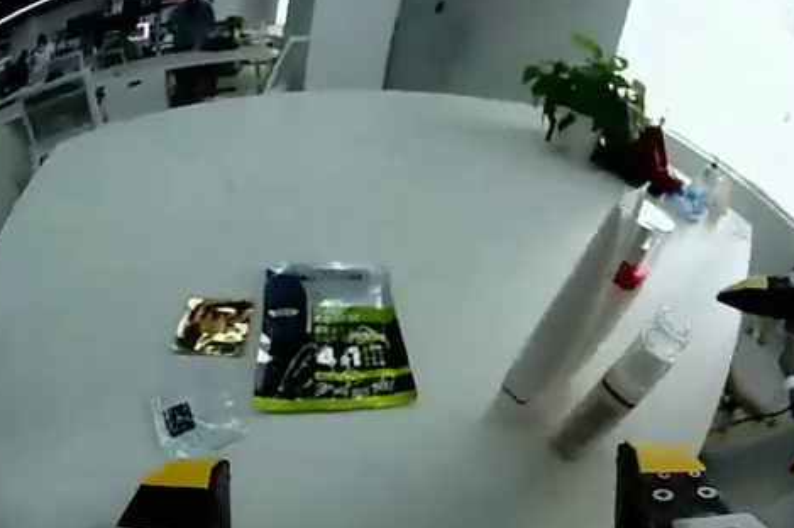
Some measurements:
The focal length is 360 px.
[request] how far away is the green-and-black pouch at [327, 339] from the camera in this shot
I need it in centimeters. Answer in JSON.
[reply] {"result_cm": 27.8}
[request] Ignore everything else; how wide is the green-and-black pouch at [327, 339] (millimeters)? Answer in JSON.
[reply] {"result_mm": 115}
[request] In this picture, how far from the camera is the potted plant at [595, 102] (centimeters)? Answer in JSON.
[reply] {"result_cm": 73.7}
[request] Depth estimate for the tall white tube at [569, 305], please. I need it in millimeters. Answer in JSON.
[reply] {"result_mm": 173}
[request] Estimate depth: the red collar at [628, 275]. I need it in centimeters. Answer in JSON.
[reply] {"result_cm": 20.0}
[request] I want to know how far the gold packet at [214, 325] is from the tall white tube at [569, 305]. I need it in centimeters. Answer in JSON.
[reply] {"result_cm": 26.5}
